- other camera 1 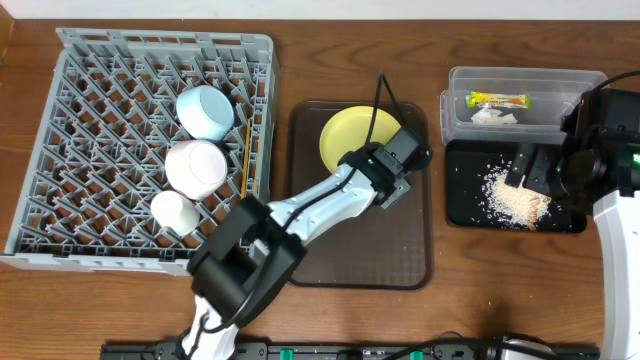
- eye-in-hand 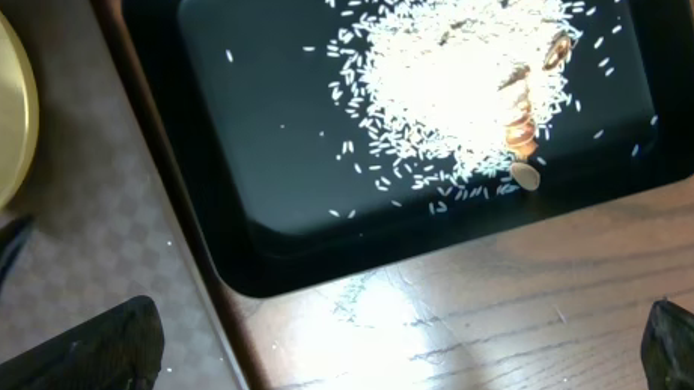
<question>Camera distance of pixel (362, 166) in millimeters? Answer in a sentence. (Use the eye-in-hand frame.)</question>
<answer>As far as I can tell, pixel (362, 166) is 292 millimeters from the camera.</answer>
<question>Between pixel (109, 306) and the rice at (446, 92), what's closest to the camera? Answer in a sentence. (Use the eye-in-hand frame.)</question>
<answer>Measured from the camera, the closer of pixel (109, 306) and the rice at (446, 92) is the rice at (446, 92).</answer>
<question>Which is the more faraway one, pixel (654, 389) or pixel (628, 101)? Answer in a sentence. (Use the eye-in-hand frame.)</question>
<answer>Comparing pixel (628, 101) and pixel (654, 389), the more distant object is pixel (628, 101).</answer>
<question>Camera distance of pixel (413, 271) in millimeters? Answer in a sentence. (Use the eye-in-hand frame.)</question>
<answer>From the lens, pixel (413, 271) is about 304 millimeters away.</answer>
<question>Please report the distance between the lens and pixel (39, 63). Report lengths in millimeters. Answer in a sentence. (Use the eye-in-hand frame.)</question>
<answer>The distance between the lens and pixel (39, 63) is 307 millimeters.</answer>
